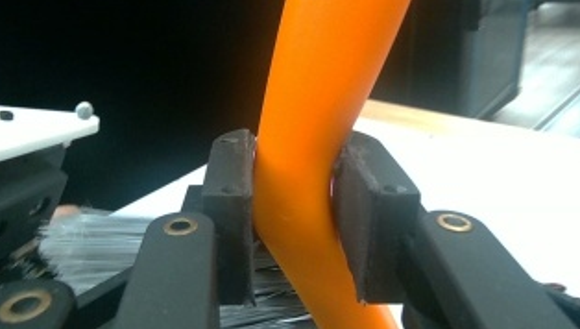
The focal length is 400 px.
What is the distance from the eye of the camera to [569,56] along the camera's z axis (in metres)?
2.533

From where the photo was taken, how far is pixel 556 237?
0.331 metres

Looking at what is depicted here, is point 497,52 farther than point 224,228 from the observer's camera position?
Yes

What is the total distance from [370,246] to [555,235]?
1.058 feet

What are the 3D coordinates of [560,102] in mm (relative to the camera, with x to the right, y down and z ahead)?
(1301, -298, 2018)

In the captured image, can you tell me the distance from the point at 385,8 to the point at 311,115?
25mm

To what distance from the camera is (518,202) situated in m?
0.374

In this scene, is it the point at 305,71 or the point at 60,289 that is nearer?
the point at 60,289

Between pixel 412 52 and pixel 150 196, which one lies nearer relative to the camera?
pixel 150 196

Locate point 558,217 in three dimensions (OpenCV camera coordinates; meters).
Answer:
(0.225, 0.044, 0.350)

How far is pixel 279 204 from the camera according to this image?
0.095 m

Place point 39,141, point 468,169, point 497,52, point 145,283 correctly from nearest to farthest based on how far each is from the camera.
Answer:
point 145,283 < point 39,141 < point 468,169 < point 497,52

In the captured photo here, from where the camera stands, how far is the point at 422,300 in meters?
0.071

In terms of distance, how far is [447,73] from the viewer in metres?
1.498

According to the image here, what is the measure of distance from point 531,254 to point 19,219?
13.34 inches

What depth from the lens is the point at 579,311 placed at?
0.207ft

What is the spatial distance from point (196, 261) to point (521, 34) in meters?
2.172

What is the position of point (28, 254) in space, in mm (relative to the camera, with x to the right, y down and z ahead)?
(-100, 34, 146)

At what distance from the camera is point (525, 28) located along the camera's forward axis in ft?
6.136

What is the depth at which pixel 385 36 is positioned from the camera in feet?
0.267

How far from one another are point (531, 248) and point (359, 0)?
0.318 m

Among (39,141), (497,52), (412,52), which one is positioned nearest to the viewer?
(39,141)

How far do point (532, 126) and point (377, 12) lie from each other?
206.5 centimetres
